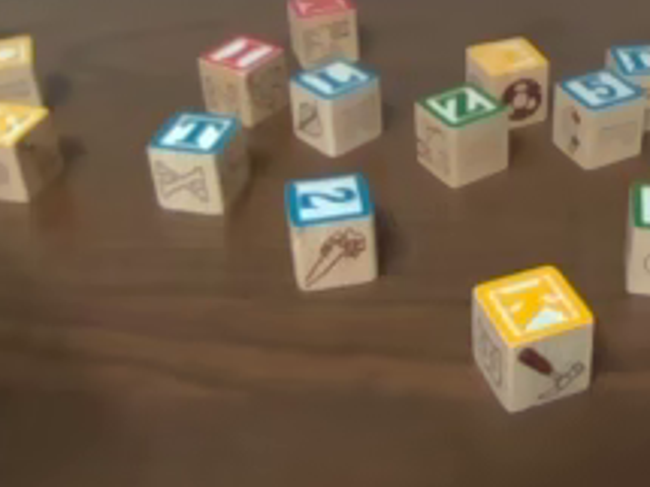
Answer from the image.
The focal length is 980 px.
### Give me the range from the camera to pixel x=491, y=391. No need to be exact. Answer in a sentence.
Pixel x=491, y=391 appears at a camera distance of 324 mm.

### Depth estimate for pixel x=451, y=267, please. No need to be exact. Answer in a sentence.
Relative to the camera, pixel x=451, y=267 sits at a depth of 377 mm.

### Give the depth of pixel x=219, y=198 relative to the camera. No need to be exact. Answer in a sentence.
The z-distance from the camera to pixel x=219, y=198 is 410 mm.

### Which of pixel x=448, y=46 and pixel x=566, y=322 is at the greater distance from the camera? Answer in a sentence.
In terms of distance to the camera, between pixel x=448, y=46 and pixel x=566, y=322 the larger belongs to pixel x=448, y=46.

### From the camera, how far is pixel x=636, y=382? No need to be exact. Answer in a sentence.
Looking through the camera, pixel x=636, y=382 is about 320 mm away.

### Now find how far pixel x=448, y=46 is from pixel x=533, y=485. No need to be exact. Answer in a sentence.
Measured in 3D, the distance from pixel x=533, y=485 to pixel x=448, y=46 is 293 mm.

